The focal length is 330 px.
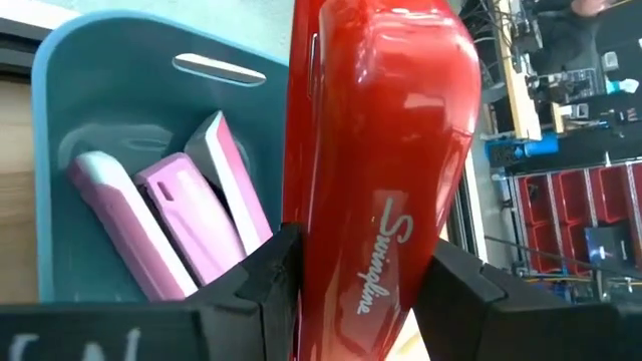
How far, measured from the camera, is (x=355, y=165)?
0.06 meters

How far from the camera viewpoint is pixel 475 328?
61mm

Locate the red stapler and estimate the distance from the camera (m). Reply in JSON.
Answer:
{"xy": [376, 150], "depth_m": 0.060}

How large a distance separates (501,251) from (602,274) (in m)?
0.92

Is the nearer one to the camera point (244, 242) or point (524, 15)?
point (244, 242)

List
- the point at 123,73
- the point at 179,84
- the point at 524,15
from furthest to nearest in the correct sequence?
the point at 524,15
the point at 179,84
the point at 123,73

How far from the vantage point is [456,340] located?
68 mm

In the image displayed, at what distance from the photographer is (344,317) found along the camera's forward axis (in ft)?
0.27

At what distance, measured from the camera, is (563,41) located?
6.634ft

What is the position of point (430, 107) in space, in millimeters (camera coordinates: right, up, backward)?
(19, 13, -57)

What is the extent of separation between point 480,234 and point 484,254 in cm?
3.9

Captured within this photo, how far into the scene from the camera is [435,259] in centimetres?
7.7

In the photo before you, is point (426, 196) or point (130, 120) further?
point (130, 120)

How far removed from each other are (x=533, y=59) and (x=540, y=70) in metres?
0.08

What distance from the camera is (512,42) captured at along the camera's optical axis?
1606mm

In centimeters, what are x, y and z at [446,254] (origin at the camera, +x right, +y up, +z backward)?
(3.0, -1.7, -7.9)

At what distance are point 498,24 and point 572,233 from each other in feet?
10.04

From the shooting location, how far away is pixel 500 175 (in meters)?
4.01
